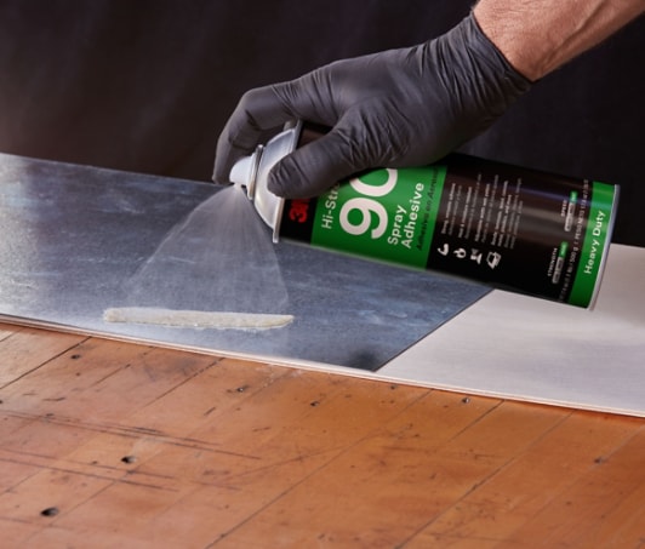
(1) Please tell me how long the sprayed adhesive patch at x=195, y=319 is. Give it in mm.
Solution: 111mm.
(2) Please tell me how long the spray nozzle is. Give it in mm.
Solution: 29mm.
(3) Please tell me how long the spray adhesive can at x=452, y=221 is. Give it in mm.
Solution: 212mm.
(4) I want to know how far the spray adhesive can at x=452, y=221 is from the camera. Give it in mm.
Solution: 991mm.
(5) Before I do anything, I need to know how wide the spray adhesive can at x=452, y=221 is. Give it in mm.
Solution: 65mm.
